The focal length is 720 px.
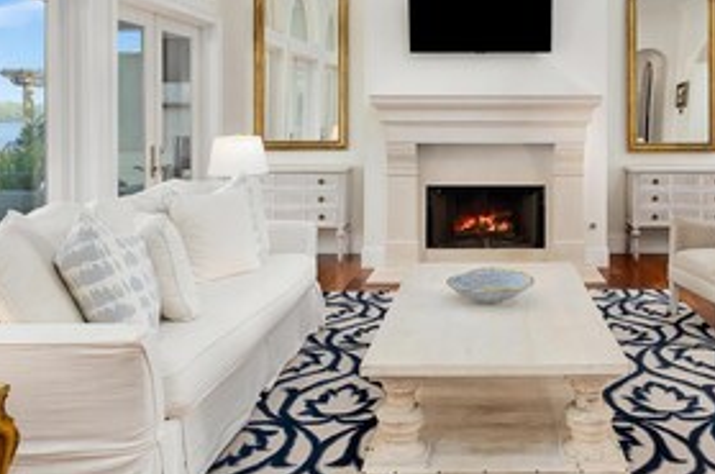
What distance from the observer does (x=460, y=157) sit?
5.56m

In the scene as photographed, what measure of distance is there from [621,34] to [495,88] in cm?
129

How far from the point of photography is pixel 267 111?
6.27 m

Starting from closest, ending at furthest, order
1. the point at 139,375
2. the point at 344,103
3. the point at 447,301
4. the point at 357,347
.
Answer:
the point at 139,375 → the point at 447,301 → the point at 357,347 → the point at 344,103

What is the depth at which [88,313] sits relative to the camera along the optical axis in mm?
2523

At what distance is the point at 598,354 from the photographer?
2267 mm

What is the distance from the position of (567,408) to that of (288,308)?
1393 millimetres

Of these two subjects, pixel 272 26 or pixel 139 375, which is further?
pixel 272 26

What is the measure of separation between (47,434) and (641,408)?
206 cm

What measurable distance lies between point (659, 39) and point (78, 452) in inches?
203

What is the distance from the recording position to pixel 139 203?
3.64m

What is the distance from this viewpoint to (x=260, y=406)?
316cm

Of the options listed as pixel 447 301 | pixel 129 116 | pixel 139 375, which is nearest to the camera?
pixel 139 375

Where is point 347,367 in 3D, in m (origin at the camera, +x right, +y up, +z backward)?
(-0.02, -0.58, -3.53)

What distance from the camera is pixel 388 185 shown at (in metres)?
5.54

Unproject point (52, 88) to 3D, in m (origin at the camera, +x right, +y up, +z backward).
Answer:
(-1.58, 0.82, -4.10)

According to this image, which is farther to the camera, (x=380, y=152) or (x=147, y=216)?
(x=380, y=152)

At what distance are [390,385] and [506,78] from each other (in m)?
3.56

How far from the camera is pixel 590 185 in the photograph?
5.43m

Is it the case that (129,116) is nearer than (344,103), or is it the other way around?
(129,116)

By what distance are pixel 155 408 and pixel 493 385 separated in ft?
4.19

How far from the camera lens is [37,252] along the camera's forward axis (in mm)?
2482

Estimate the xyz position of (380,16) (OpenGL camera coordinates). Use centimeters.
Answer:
(19, 172, -545)
